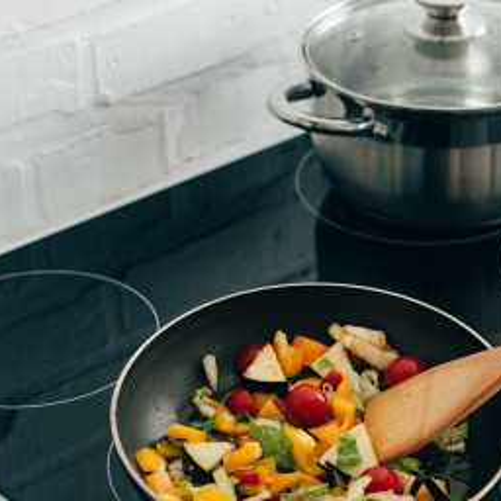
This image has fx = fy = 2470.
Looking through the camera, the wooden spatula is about 1.6 metres away.
